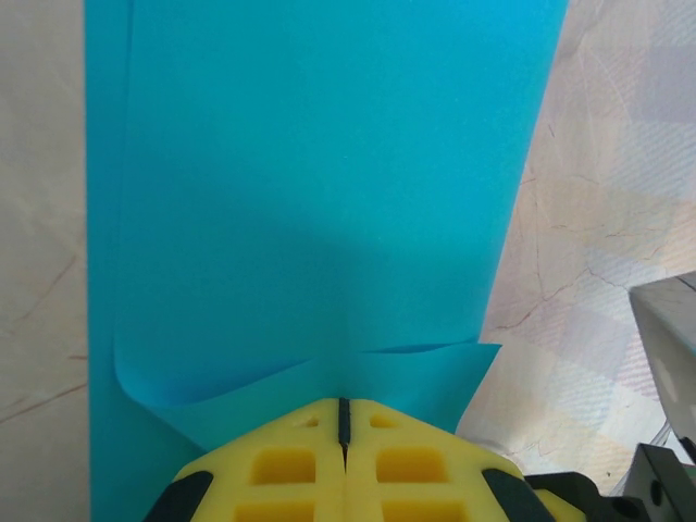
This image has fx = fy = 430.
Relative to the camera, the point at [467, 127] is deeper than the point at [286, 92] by 3 cm.
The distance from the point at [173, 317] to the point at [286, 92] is 4 cm.
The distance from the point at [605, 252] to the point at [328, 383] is 15 cm.
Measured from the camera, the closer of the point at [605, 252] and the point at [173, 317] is the point at [173, 317].
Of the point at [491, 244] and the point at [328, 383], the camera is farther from the point at [491, 244].
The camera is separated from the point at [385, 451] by 7 cm.
